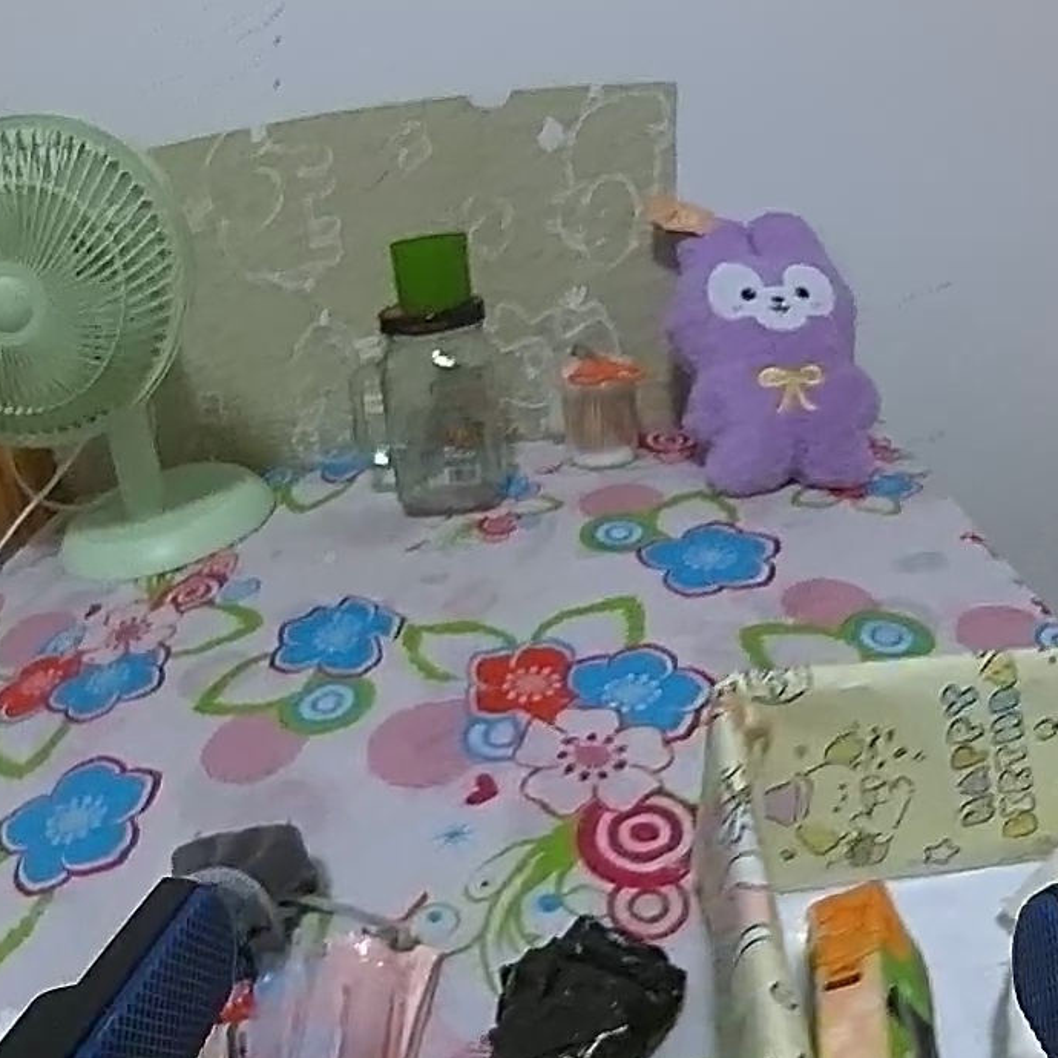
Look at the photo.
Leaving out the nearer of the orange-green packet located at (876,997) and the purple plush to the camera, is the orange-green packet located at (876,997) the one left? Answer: No.
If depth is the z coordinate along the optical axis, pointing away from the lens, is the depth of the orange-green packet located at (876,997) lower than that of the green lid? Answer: Yes.
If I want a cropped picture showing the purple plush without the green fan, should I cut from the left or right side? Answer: Left.
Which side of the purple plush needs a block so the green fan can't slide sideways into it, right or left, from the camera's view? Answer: Left.
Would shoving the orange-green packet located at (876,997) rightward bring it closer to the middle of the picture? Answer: No.
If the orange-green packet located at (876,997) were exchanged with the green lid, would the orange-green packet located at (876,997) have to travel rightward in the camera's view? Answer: No.
